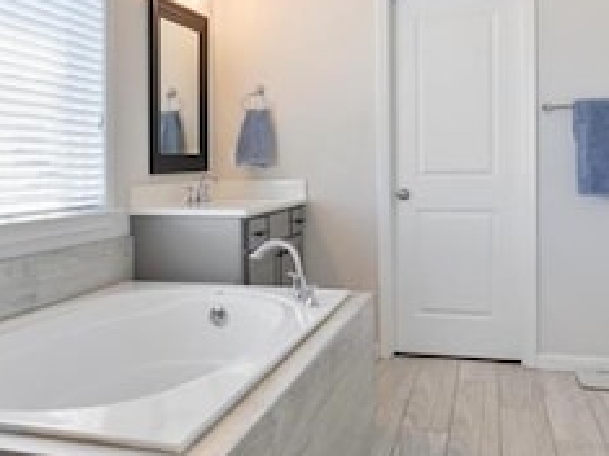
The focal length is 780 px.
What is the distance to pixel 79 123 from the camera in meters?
2.98

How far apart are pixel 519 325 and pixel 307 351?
2.13 m

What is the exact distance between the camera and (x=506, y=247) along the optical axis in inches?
161

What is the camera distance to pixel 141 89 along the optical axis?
135 inches

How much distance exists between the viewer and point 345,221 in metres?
4.22

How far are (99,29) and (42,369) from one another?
142 cm

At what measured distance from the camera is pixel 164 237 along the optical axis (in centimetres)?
337

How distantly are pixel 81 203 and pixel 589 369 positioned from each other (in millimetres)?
2584

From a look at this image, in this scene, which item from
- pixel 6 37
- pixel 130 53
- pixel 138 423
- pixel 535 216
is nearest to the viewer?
pixel 138 423

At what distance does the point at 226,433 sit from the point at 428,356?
9.22ft

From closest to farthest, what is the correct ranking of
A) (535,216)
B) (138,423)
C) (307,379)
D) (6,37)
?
(138,423), (307,379), (6,37), (535,216)

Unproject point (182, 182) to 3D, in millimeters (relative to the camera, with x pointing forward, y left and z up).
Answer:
(3875, 625, 239)

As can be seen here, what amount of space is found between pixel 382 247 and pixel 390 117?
689mm

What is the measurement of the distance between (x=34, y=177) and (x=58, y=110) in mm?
292

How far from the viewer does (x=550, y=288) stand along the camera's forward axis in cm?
403

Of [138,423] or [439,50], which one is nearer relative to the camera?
[138,423]

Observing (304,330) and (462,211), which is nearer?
(304,330)

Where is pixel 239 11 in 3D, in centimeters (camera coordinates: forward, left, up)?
(423, 37, 122)

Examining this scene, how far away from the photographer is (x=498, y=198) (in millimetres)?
4078

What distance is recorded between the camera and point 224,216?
333 cm

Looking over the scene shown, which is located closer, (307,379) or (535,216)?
(307,379)

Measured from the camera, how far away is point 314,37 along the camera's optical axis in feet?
13.7

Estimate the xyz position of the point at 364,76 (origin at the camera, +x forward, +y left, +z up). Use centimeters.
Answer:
(411, -31, 82)
